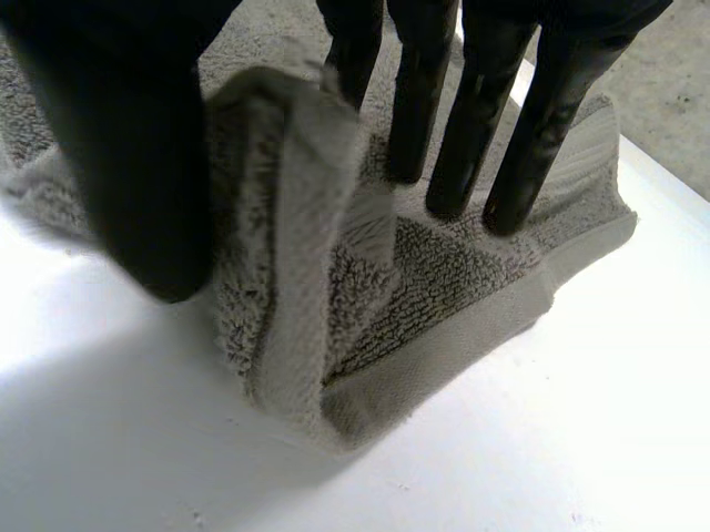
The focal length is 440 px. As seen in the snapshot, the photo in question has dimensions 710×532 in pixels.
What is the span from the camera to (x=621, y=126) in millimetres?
634

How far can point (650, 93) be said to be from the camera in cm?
60.1

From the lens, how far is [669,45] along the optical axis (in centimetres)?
57.5

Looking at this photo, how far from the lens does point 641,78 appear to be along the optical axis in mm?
603

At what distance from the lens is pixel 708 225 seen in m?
0.53

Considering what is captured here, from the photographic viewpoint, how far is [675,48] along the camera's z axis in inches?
22.53
